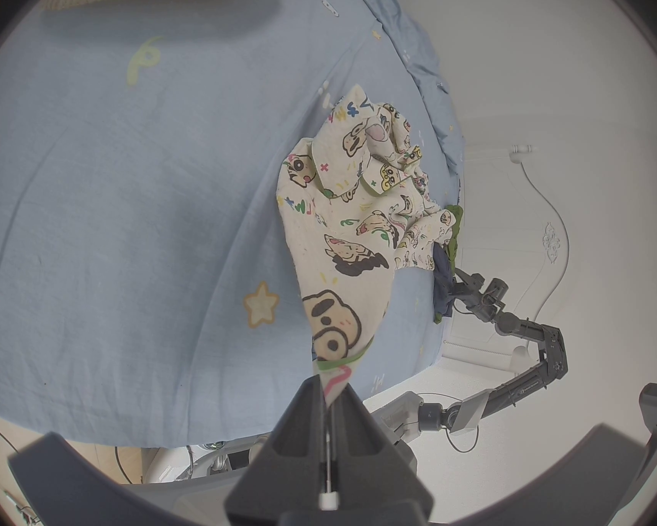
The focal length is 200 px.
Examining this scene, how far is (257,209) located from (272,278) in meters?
0.06

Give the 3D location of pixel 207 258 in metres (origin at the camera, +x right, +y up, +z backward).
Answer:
(-0.083, 0.004, -0.124)

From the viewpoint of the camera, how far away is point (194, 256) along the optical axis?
0.384 feet

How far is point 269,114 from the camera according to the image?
0.497 feet

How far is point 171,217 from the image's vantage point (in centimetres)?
10.4

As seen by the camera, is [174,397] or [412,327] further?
[412,327]

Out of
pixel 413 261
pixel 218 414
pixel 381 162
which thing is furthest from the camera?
pixel 413 261

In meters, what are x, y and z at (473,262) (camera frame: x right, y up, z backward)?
(0.786, 0.011, -0.938)

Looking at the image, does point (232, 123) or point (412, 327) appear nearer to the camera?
point (232, 123)

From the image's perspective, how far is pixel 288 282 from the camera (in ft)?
0.59

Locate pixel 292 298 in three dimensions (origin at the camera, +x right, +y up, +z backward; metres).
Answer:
(-0.034, -0.033, -0.184)

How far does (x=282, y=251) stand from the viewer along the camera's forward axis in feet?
0.57

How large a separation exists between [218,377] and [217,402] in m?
0.02

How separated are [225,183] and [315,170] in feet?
0.29

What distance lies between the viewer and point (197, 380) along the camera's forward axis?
0.11m

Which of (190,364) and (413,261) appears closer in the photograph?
(190,364)

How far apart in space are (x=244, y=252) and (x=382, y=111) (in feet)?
0.91

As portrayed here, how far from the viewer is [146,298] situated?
9.3cm

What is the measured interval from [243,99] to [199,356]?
203 millimetres

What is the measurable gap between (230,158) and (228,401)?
193 mm

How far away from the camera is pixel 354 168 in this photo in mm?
196

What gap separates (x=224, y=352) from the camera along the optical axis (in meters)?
0.13

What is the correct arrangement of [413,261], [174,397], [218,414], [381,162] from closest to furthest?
[174,397] → [218,414] → [381,162] → [413,261]
